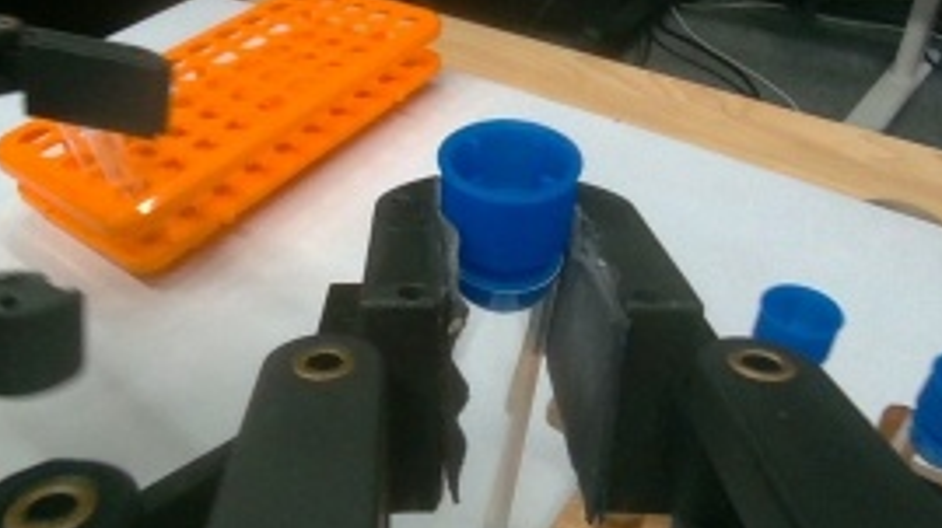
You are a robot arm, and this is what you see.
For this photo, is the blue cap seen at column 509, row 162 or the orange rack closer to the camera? The blue cap
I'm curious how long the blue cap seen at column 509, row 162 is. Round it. 2 cm
